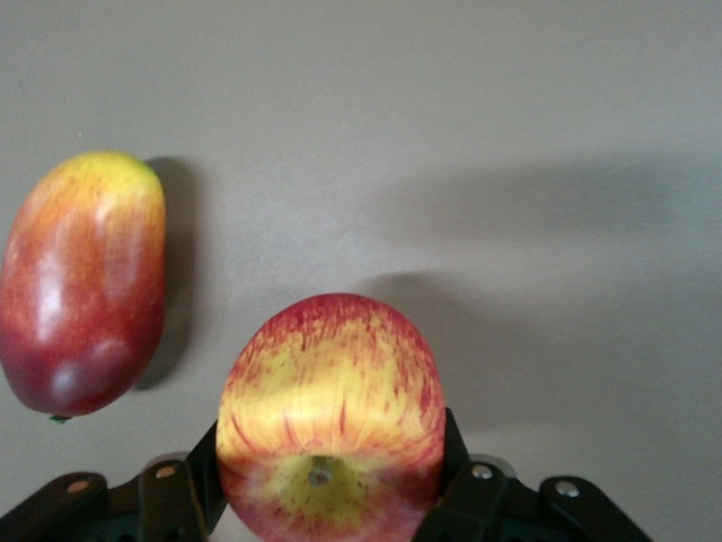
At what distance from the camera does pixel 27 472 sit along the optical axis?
9.88 inches

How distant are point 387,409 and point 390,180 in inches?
4.58

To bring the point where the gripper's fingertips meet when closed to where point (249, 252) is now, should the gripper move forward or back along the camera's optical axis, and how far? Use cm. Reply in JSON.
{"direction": "forward", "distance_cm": 4.7}

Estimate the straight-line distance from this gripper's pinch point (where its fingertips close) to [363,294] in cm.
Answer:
6.6

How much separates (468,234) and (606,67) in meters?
0.086

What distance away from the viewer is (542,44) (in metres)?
0.178

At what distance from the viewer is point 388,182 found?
7.68 inches

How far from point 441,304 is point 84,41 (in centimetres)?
21.8

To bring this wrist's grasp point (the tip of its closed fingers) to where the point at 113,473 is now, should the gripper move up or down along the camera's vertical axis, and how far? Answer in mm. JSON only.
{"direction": "down", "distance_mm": 47}

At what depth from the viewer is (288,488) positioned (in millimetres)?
116

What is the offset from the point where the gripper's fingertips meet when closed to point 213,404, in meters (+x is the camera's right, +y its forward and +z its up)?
(-0.067, 0.059, -0.004)

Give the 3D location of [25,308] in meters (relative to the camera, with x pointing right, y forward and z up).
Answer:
(-0.134, 0.171, -0.013)

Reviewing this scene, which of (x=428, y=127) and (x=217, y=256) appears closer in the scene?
(x=428, y=127)

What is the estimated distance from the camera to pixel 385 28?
189 mm

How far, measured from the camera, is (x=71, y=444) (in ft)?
0.798

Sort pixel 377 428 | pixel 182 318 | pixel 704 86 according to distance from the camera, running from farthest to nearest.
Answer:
pixel 182 318
pixel 704 86
pixel 377 428

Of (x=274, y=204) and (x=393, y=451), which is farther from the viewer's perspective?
(x=274, y=204)

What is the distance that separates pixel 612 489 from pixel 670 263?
10.2cm

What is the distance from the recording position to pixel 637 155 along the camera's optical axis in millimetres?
176

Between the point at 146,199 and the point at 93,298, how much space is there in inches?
1.80

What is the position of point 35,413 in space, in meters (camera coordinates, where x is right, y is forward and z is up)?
(-0.187, 0.246, -0.078)

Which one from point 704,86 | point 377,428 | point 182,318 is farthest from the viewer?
point 182,318

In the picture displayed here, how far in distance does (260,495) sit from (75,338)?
0.363 ft

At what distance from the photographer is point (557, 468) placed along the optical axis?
195 mm

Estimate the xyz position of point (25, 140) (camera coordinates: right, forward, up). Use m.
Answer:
(-0.178, 0.228, 0.071)

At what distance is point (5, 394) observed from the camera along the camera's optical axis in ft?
0.814

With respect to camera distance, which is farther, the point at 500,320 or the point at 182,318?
the point at 182,318
